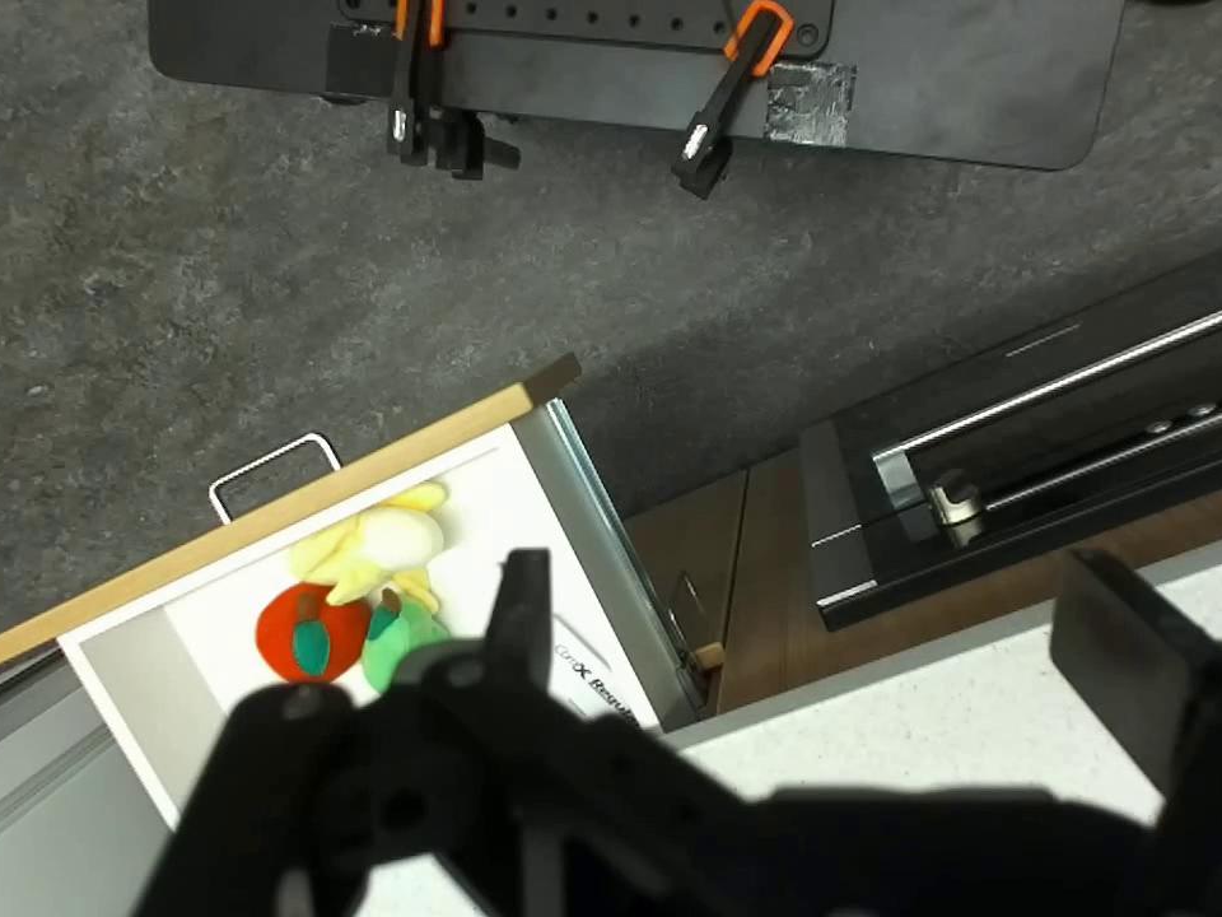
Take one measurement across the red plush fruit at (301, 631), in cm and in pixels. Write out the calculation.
Physical size ≈ 8.0 cm
Edge pixels: (258, 617), (361, 651)
Apparent size = √((361 - 258)² + (651 - 617)²) = 108 px
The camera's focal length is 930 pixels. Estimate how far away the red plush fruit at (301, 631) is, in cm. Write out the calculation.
Depth = focal length × physical size / apparent size = 930 × 8.0 / 108 = 68.9 cm
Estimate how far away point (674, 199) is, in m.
1.310
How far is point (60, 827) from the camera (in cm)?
79.6
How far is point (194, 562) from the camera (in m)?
0.626
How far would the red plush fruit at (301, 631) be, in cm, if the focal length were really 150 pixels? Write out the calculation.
Depth = focal length × physical size / apparent size = 150 × 8.0 / 108 = 11.1 cm
